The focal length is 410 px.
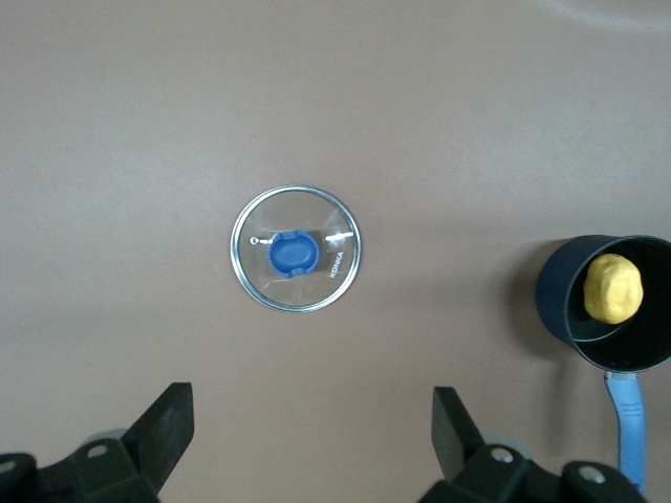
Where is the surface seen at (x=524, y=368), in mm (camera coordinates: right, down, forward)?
(269, 162, 584)

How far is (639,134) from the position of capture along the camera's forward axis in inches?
21.46

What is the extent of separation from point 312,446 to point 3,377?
447mm

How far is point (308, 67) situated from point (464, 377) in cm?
47.8

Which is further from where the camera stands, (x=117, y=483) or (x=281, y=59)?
(x=281, y=59)

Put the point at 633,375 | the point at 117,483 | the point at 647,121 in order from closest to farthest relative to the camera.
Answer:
the point at 117,483
the point at 633,375
the point at 647,121

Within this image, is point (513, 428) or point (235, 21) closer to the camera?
point (235, 21)

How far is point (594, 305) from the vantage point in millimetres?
535

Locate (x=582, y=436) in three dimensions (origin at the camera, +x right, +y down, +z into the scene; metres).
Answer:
(0.363, 0.269, 0.600)

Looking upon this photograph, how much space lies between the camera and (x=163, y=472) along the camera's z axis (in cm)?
12.3

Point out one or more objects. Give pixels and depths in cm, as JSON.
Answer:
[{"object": "lid", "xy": [296, 250], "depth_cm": 48.8}, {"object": "pot", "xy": [562, 293], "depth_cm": 50.1}]

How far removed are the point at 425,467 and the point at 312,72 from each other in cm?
58.2

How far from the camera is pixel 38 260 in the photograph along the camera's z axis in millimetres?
547

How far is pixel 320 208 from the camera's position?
0.547 metres

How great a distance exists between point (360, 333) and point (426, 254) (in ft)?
0.473

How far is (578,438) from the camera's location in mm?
601

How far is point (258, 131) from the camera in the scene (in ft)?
1.747

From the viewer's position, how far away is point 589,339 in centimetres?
57.7
